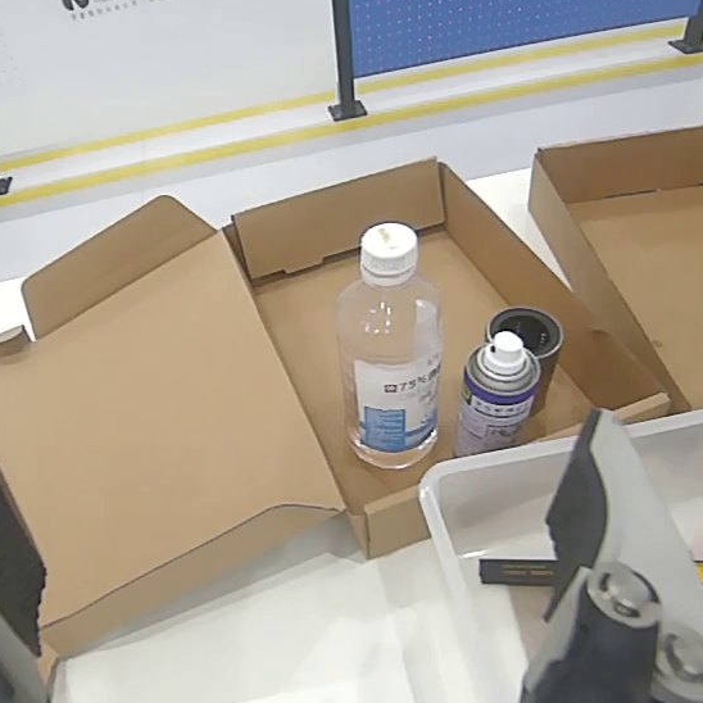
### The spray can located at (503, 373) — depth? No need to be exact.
It's roughly 36 cm from the lens.

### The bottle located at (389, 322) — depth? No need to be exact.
It's roughly 35 cm from the lens.

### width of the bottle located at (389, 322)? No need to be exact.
Somewhere near 6 cm.

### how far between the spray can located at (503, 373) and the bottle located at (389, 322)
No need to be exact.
8 cm or so.

